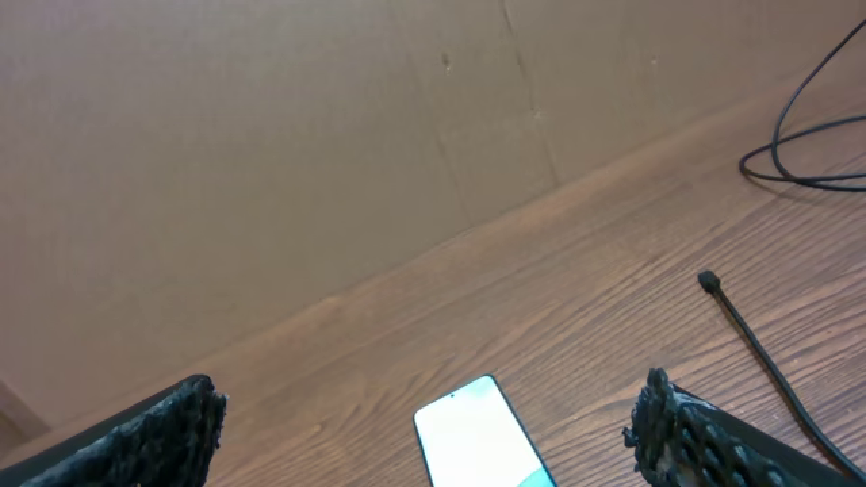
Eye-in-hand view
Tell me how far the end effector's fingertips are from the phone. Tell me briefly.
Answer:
Around 24.2 centimetres, I'd say.
